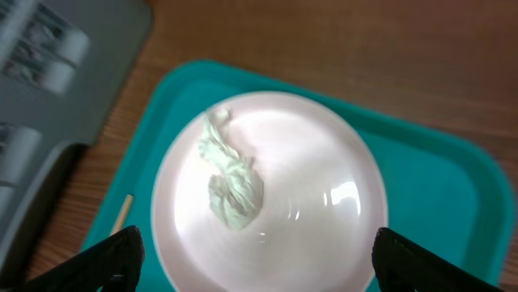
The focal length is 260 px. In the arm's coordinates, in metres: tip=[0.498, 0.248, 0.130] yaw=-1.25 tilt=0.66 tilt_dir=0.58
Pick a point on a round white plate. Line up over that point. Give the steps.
Round white plate: pixel (301, 250)
Spot straight below the gripper: (286, 218)
Gap right in the picture: about 0.011 m
Gap up in the picture: about -0.025 m
Picture right, in the arm's axes = (cos(yaw), sin(yaw)) = (cos(-1.25), sin(-1.25)) = (0.315, -0.949)
Picture up, in the arm's axes = (-sin(yaw), cos(yaw)) = (0.949, 0.315)
Move = gap right * picture right + gap up * picture up = 0.011 * (0.315, -0.949) + (-0.025) * (0.949, 0.315) = (-0.020, -0.018) m
New position = tip + move = (0.498, 0.248) + (-0.020, -0.018) = (0.478, 0.230) m
Distance to move = sqrt((-0.020)^2 + (-0.018)^2) = 0.027 m
Lined up already (within 0.02 m)? 0.027 >= 0.02, so no
